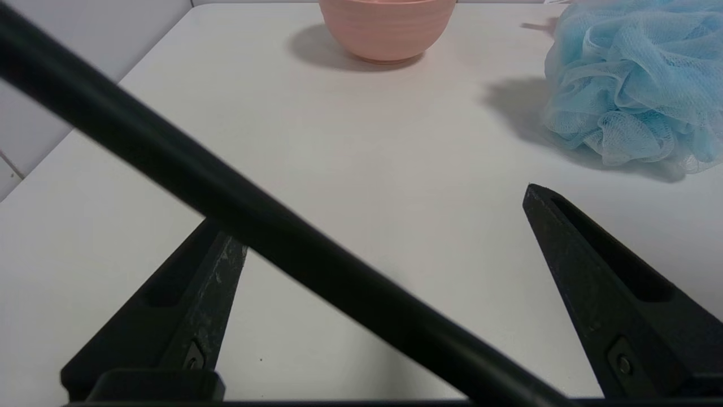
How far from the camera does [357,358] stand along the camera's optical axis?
17.4 cm

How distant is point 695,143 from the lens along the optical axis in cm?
24.3

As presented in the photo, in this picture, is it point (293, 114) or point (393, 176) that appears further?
point (293, 114)

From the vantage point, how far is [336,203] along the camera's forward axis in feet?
0.811

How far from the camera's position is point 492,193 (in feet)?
0.831

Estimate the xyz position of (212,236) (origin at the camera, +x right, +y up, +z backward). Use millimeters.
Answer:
(-38, -8, -93)

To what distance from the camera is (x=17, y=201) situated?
0.820ft

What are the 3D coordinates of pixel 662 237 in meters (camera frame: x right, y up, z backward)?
(0.188, -0.019, -0.225)

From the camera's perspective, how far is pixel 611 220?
0.235 m

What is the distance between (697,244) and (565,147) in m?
0.107

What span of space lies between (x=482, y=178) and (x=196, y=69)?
316 mm

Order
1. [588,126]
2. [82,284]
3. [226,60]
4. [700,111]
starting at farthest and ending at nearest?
[226,60]
[588,126]
[700,111]
[82,284]

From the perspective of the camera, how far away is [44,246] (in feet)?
0.728

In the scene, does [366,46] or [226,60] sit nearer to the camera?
[366,46]

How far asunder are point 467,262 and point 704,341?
0.479ft

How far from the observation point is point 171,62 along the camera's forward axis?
40.0 cm

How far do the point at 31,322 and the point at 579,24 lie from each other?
0.385m

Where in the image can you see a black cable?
(270, 225)
